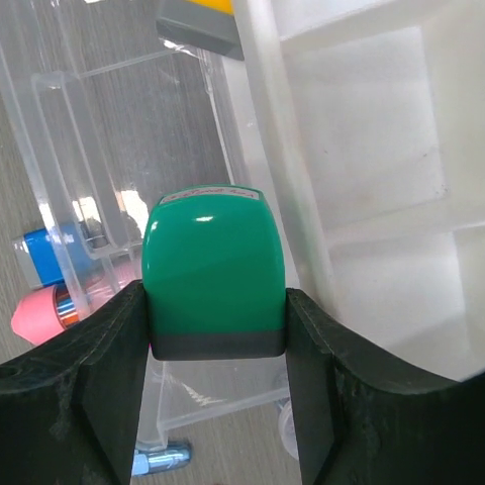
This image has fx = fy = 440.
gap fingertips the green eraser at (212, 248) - 2.7 cm.
